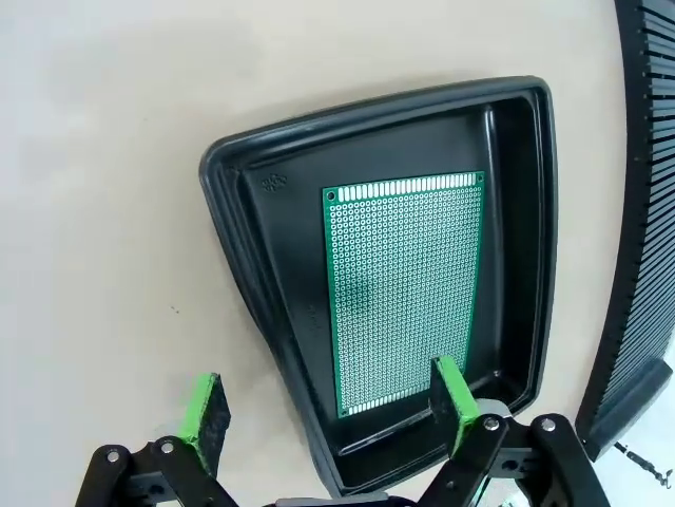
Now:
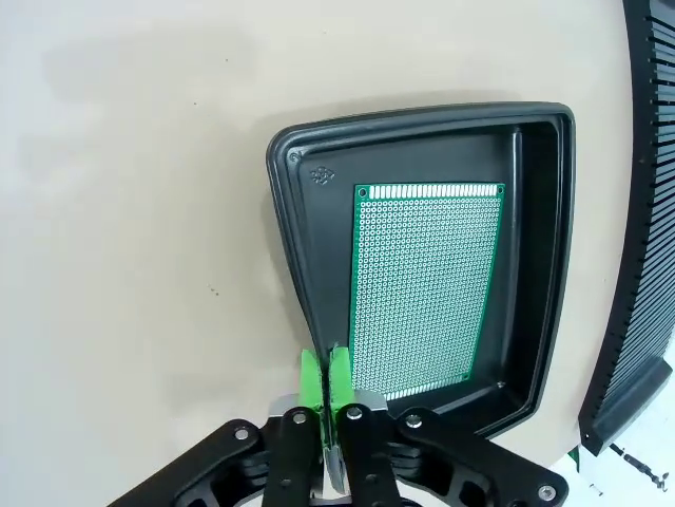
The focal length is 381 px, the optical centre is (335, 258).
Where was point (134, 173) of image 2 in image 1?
[90, 191]
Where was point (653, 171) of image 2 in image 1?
[649, 169]
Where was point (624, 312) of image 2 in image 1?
[621, 315]
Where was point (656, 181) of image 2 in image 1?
[652, 179]
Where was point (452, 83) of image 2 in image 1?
[426, 82]
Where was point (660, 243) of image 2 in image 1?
[657, 244]
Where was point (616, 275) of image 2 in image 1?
[611, 277]
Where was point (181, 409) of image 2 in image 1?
[153, 426]
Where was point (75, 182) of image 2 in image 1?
[34, 201]
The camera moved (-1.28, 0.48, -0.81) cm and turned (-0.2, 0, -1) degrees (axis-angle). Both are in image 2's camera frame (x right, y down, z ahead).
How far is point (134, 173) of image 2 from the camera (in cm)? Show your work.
In image 1: (90, 191)
Lens distortion: too large to triangulate
Depth: about 11.6 cm
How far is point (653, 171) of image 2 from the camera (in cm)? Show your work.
In image 1: (649, 169)
Lens distortion: too large to triangulate
Depth: about 20.4 cm
